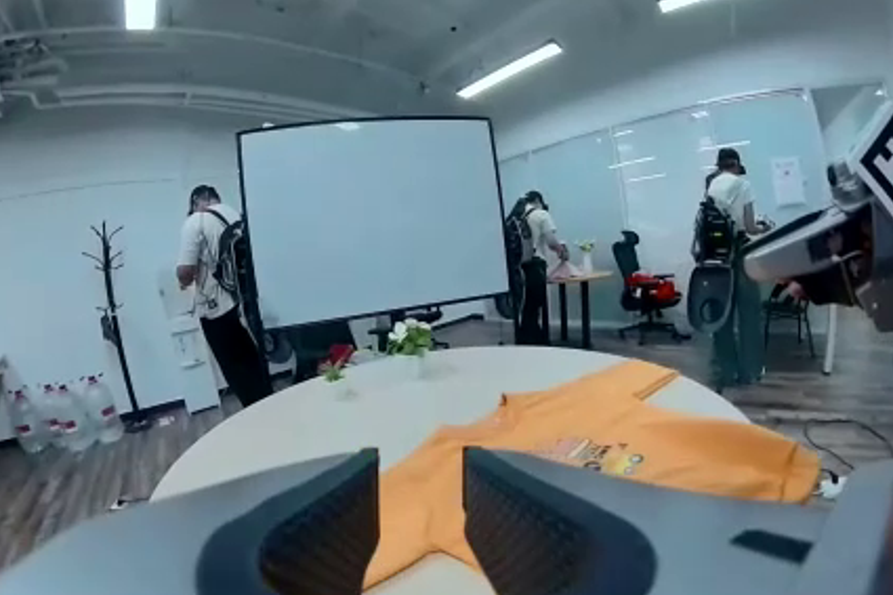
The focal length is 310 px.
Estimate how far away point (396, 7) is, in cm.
260.1
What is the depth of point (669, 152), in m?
2.650
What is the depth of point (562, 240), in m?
3.750
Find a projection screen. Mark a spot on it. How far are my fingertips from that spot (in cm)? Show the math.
Where the fingertips would meet: pixel (436, 438), depth ≈ 11.0 cm
Projection screen: pixel (368, 213), depth ≈ 134.8 cm
Forward = object depth − fingertip depth = 134.8 − 11.0 = 123.8 cm
Right of the fingertips ≈ -20.9 cm
Down from the fingertips ≈ -40.6 cm
Distance = √(forward² + right² + down²) = √(123.8² + (-20.9)² + (-40.6)²) = 132.0 cm
